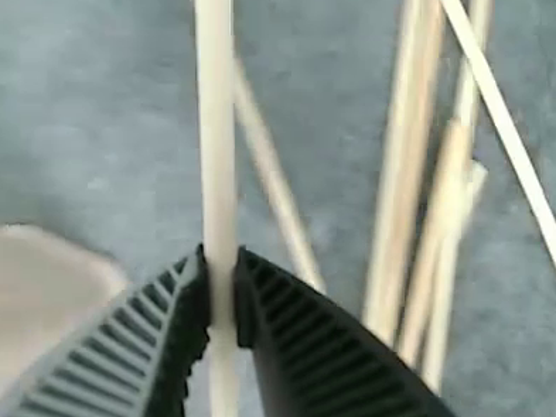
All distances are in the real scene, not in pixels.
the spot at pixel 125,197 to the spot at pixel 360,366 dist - 16.4 centimetres.
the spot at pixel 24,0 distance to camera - 22.9 centimetres.
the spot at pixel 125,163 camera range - 23.9 centimetres.
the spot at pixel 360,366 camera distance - 9.7 centimetres.
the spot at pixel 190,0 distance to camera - 22.2 centimetres.
